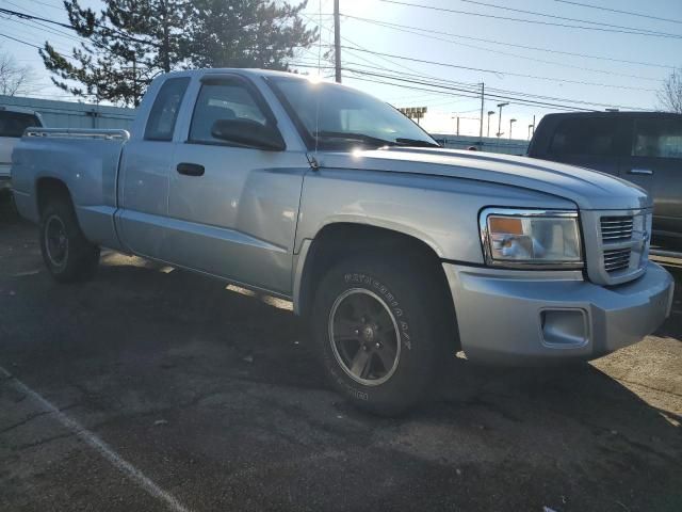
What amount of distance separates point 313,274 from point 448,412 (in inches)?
43.0

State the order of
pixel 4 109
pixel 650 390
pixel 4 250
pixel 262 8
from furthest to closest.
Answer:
pixel 262 8
pixel 4 109
pixel 4 250
pixel 650 390

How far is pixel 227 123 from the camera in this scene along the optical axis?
342 centimetres

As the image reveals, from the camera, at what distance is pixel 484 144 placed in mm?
29172

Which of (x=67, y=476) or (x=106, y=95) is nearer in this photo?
(x=67, y=476)

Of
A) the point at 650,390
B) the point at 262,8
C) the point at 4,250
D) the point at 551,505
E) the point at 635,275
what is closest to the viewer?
the point at 551,505

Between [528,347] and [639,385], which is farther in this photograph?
[639,385]

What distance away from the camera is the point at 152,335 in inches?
170

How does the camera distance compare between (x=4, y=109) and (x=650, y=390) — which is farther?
(x=4, y=109)

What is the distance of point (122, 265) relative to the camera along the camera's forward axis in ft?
22.6

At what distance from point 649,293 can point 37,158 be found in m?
5.52

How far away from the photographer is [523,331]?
8.35 feet

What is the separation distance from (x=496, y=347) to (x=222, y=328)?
2594 mm

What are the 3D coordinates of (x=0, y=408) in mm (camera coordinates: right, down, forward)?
(-1828, 815, 3051)

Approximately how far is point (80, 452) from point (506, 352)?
6.63 ft

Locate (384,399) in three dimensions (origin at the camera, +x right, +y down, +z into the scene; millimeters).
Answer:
(226, 751, 2979)

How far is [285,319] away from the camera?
16.1ft

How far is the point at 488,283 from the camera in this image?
258 cm

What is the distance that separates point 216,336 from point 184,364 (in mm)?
622

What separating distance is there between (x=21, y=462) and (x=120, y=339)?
5.58 feet

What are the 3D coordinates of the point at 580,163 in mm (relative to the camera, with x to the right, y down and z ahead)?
(3001, -1156, 7129)

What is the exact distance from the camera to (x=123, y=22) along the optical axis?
70.7 ft

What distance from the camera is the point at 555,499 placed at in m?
2.39
